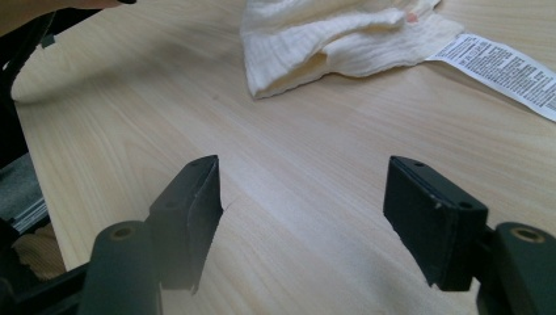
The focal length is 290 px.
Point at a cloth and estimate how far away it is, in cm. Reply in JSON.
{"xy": [310, 38], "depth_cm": 20.8}
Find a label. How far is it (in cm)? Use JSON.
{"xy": [504, 68], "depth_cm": 17.9}
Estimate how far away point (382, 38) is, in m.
0.212
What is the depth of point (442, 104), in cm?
18.0
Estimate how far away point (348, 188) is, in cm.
15.9
